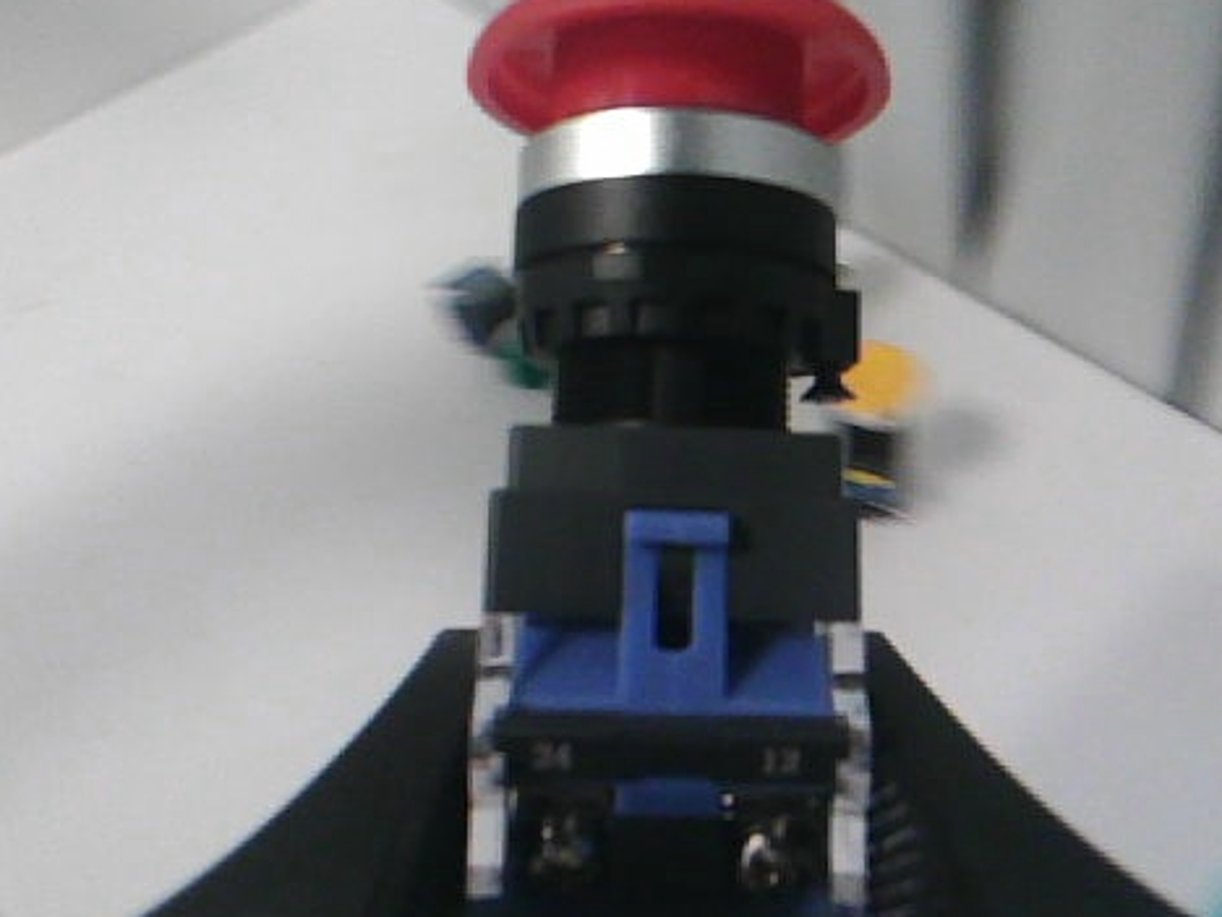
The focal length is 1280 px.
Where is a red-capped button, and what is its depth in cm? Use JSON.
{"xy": [622, 37], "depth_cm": 10.7}
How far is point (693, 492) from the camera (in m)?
0.10
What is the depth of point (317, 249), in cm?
74.1
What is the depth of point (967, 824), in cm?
8.0
